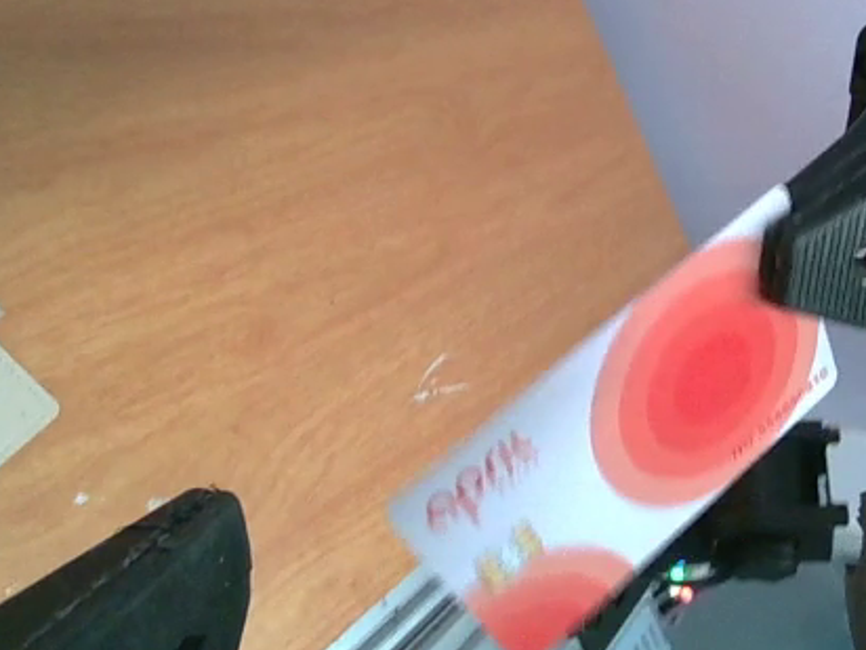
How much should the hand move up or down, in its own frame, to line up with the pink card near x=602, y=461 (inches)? Down 0.9 in.
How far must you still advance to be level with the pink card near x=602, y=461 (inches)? 1.6 in.
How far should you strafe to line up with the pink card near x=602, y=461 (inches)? Right 0.4 in.
